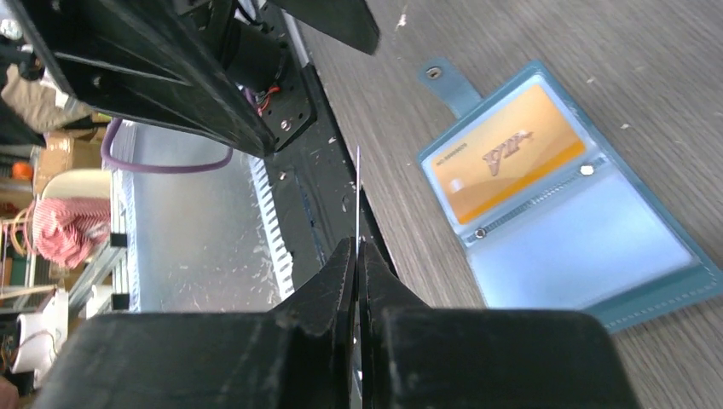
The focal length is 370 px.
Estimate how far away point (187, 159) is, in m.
0.544
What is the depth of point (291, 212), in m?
0.370
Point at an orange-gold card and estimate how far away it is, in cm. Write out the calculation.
Pixel: (523, 144)
Edge pixels: (442, 189), (563, 116)
Apparent size = √((563 − 442)² + (189 − 116)²) = 141 px
Physical size ≈ 8.4 cm
Distance = focal length × physical size ÷ apparent size = 370 × 8.4 ÷ 141 = 22.0 cm
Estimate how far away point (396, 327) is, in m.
0.034
